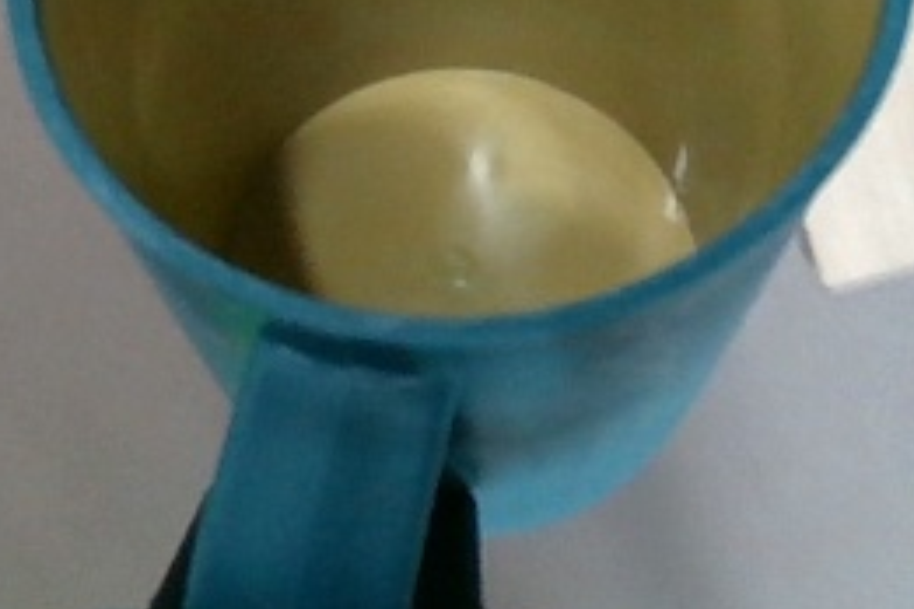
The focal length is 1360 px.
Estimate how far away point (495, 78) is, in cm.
20.6
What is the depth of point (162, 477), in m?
0.592
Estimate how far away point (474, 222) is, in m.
0.200
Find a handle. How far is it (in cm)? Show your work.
Location: (334, 449)
Opposite edges: (205, 508), (421, 551)
Size in pixels = √((421 − 205)² + (551 − 508)²) = 220 px
True size ≈ 1.8 cm
Distance from the camera = focal length × true size ÷ size in pixels = 1360 × 1.8 ÷ 220 = 11.1 cm
